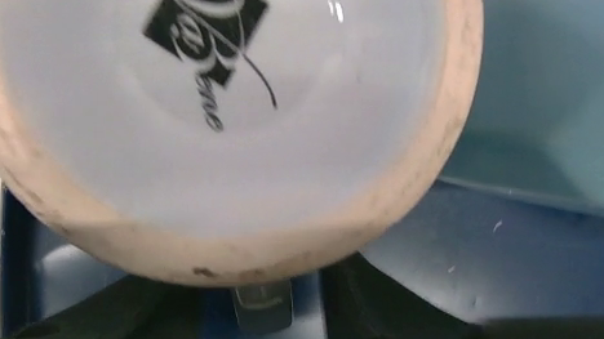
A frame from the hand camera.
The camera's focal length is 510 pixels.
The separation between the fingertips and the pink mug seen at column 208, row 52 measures 8.2 centimetres.
